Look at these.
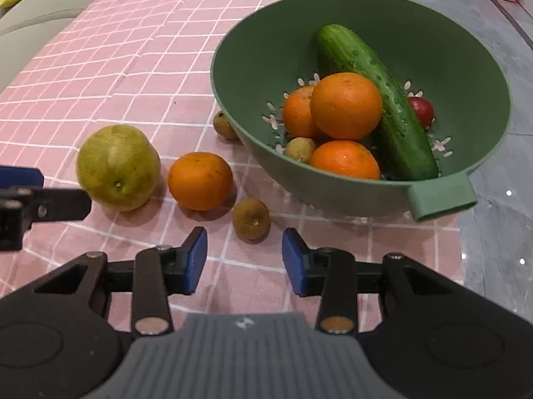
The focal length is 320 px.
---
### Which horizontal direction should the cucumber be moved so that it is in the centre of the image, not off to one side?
Left.

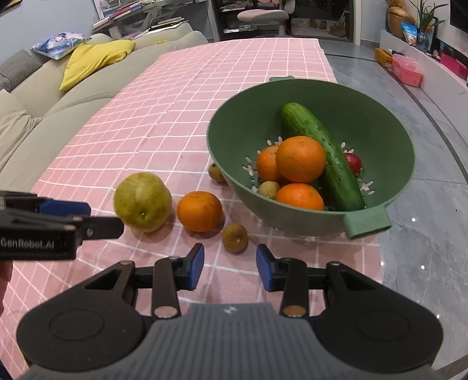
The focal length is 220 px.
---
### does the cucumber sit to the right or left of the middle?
Right.

